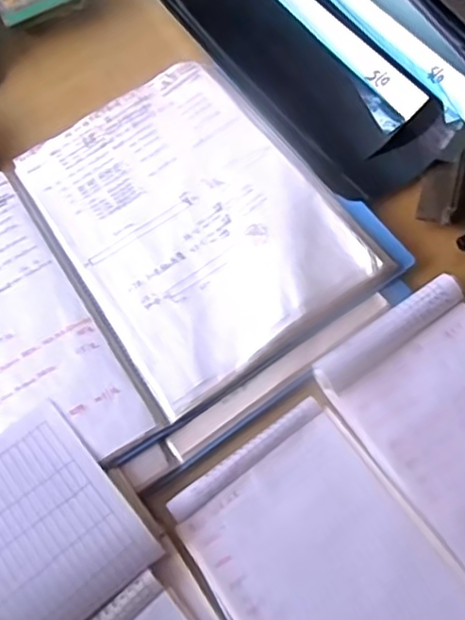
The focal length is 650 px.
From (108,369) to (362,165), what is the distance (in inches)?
12.14

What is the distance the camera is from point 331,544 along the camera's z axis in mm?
474

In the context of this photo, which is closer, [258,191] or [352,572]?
[352,572]

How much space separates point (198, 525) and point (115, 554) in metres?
0.059

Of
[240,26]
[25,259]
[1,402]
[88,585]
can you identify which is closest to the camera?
[88,585]

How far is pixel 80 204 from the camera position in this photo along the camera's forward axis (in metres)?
0.599

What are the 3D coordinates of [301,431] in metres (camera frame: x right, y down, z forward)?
(0.053, 0.092, 0.504)

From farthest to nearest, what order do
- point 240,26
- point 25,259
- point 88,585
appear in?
1. point 240,26
2. point 25,259
3. point 88,585

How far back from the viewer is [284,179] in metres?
0.573

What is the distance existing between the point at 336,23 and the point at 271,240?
11.13 inches

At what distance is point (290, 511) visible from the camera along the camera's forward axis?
485mm

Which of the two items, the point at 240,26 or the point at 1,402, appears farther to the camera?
the point at 240,26

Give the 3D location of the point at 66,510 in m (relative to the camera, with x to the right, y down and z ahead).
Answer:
(-0.114, 0.137, 0.473)

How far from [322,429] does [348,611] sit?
120 millimetres

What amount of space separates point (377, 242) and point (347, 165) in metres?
0.113

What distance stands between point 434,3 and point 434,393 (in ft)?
1.393

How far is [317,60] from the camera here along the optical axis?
25.85 inches

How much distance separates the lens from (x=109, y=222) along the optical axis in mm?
589

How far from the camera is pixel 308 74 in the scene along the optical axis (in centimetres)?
65.7

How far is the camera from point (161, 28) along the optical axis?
0.726 m

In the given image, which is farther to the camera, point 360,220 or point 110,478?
point 360,220

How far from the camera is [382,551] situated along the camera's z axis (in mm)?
470

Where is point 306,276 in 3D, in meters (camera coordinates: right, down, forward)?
(0.061, -0.028, 0.533)
